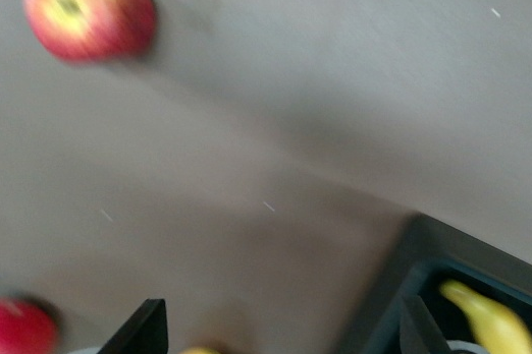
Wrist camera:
1. At which pixel can you see an apple, and how far away, in cm?
column 89, row 7, 24.6 cm
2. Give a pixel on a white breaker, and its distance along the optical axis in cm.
Not in this picture.
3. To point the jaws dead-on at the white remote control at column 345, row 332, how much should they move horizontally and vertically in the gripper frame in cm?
Not visible.
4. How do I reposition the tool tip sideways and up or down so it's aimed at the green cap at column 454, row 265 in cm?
Not in view.
